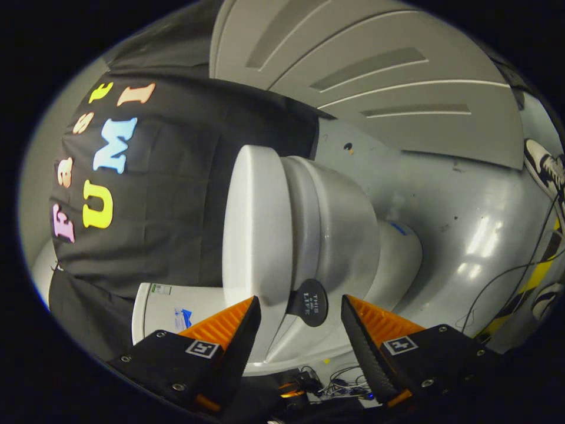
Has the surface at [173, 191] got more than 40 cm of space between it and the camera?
Yep.
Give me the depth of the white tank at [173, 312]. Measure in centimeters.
39.2 cm.
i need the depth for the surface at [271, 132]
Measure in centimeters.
113.2 cm.
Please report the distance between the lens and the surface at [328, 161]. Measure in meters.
1.014 m.
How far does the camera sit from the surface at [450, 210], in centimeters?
41.4 cm.
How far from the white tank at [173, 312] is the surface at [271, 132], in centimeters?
119.7 cm.
